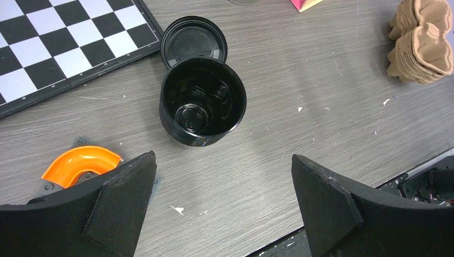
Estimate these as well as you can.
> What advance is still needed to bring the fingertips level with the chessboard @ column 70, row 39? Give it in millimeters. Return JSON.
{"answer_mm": 225}
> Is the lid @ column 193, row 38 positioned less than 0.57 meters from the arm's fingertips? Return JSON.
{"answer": true}
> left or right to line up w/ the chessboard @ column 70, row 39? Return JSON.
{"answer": "left"}
